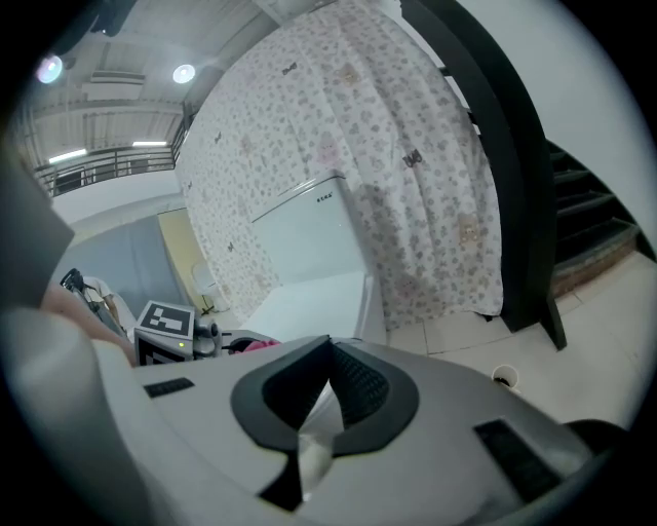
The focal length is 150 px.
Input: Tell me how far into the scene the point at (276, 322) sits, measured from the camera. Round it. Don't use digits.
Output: thirty-seven centimetres
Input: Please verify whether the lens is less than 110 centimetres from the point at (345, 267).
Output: yes
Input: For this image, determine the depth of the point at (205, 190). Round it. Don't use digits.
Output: ninety-two centimetres
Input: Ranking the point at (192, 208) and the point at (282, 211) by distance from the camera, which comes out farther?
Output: the point at (192, 208)
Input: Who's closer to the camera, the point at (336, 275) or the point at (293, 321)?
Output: the point at (293, 321)
